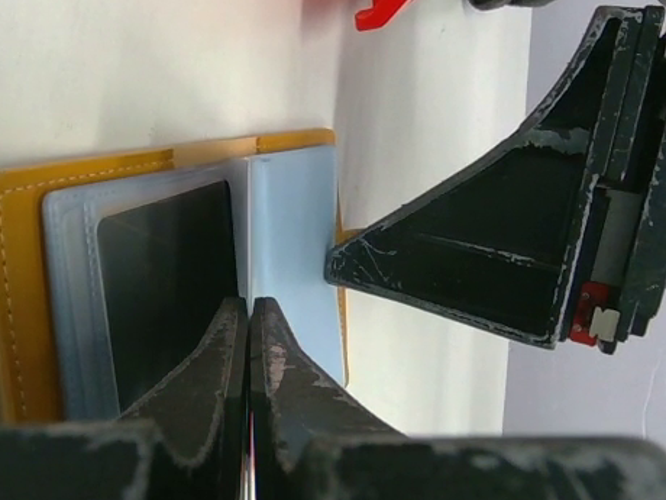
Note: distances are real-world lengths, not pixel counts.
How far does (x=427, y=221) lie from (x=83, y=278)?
5.07 inches

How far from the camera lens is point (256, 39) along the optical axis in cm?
18.9

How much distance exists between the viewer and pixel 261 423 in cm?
7.9

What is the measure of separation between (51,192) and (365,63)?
18.9 cm

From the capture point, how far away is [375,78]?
0.942 ft

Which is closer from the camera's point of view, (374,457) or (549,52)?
(374,457)

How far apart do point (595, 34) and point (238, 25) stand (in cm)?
10.6

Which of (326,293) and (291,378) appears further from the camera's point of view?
(326,293)

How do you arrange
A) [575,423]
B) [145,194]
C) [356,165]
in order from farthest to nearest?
[575,423], [356,165], [145,194]

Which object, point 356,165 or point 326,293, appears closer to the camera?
point 326,293

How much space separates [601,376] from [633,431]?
0.062m

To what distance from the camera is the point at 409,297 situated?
220mm

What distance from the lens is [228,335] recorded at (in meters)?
0.112

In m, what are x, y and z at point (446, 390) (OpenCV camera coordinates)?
(0.078, 0.098, 0.454)

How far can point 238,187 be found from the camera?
0.171 metres

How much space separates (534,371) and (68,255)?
0.712m

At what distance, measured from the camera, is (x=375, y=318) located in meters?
0.301

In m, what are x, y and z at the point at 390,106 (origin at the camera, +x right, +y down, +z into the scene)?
(0.027, -0.069, 0.306)

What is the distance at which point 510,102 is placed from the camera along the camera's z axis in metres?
0.648

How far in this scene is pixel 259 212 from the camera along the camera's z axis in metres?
0.182

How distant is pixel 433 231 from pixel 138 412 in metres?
0.152

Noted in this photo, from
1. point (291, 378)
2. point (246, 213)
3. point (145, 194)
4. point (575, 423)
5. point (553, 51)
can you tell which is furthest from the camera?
point (553, 51)

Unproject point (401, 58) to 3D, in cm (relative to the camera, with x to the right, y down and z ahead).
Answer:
(3.4, -9.7, 32.0)
